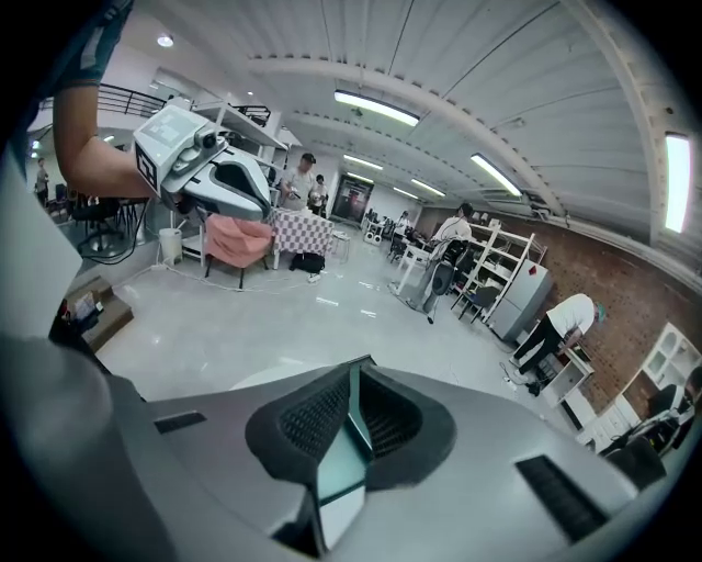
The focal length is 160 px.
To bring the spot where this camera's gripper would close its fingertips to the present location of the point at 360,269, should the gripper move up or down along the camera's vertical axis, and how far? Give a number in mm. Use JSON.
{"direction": "up", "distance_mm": 379}

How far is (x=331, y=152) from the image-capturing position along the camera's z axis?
518.1 centimetres

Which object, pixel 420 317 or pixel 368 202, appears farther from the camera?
pixel 368 202

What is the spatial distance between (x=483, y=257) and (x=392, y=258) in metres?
2.66

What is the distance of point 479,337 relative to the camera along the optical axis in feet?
8.66

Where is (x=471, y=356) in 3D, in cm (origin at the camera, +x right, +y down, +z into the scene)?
(174.1, 107.9, 207.8)

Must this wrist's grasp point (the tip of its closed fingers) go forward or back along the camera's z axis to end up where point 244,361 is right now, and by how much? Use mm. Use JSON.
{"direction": "forward", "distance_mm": 1001}

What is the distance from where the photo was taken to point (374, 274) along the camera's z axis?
3.67 meters

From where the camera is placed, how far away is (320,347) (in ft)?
5.00

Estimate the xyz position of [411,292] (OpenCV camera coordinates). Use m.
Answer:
(1.231, 0.182, 3.472)

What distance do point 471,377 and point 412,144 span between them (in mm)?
5035

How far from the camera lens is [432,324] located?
257.6 centimetres

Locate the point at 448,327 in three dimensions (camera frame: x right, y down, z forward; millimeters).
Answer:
(1624, 758, 2628)

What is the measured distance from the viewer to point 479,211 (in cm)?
484.2

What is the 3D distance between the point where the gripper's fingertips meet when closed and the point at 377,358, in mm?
1690

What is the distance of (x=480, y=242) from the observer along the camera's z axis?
171.69 inches

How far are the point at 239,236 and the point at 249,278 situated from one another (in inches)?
28.49

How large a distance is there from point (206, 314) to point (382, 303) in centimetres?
234.4

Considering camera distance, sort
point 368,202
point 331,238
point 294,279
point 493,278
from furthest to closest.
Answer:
point 368,202
point 493,278
point 331,238
point 294,279

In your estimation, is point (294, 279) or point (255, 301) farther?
point (294, 279)

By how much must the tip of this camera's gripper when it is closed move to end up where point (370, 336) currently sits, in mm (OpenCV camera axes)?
(187, 556, 1772)

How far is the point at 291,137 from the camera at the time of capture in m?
4.55

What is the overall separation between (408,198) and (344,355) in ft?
18.96

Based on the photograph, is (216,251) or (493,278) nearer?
(216,251)

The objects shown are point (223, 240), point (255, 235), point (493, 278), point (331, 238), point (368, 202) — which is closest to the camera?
point (223, 240)

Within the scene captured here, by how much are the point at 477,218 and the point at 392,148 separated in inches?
132.70

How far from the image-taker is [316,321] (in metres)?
1.83
